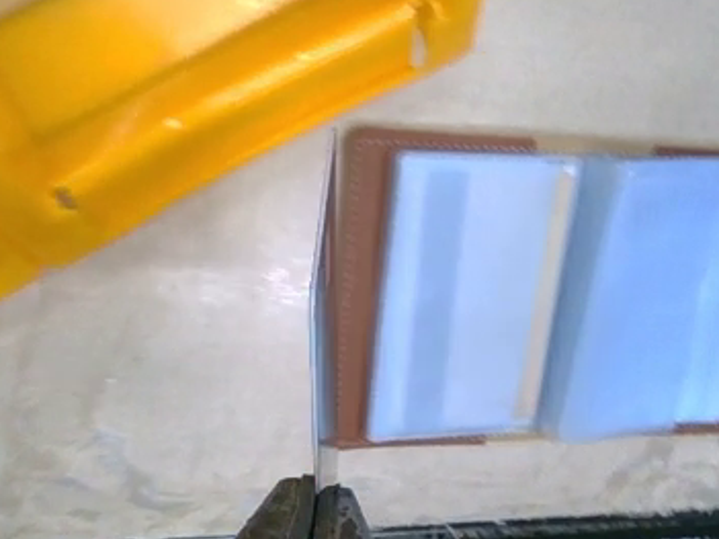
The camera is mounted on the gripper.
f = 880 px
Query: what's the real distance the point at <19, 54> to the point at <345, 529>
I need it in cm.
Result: Approx. 16.4 centimeters
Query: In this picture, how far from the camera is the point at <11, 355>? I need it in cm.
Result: Approx. 25.3 centimeters
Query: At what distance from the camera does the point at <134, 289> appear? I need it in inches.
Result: Approx. 10.1 inches
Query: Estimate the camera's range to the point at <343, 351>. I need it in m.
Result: Approx. 0.275 meters
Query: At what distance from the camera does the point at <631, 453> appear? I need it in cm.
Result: Approx. 32.7 centimeters
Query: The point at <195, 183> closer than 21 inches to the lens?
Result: Yes
